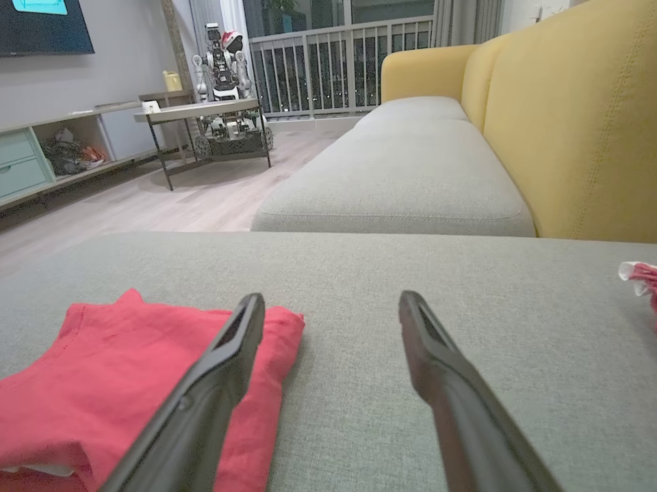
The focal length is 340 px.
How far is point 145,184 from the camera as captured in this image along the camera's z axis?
2417 mm

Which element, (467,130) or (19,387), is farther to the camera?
(467,130)

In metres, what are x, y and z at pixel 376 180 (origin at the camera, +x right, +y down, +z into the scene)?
(0.100, -0.136, 0.722)

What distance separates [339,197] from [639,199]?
1.548ft

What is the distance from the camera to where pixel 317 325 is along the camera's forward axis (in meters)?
0.281

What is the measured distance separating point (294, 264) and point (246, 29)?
13.900ft

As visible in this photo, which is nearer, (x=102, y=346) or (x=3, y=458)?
(x=3, y=458)

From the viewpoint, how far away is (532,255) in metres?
0.368

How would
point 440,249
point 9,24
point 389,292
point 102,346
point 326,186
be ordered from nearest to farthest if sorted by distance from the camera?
point 102,346
point 389,292
point 440,249
point 326,186
point 9,24

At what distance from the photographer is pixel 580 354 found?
23.0cm

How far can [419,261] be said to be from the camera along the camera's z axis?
370mm

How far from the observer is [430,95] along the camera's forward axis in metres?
2.631

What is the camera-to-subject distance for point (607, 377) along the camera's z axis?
212 millimetres

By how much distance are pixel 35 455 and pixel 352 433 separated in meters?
0.169

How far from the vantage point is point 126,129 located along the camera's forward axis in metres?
2.505

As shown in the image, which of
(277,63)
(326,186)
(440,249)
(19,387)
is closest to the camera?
(19,387)

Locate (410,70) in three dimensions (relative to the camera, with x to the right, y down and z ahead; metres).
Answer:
(0.614, -1.309, 2.614)

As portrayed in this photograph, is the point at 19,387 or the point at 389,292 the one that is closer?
the point at 19,387

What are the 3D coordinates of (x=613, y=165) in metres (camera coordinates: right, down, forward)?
(0.399, -0.114, 0.473)

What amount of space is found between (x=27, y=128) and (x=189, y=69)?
6.023 ft

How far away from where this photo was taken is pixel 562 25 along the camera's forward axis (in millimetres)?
677

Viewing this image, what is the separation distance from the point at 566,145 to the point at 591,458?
0.528m

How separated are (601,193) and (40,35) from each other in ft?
10.164
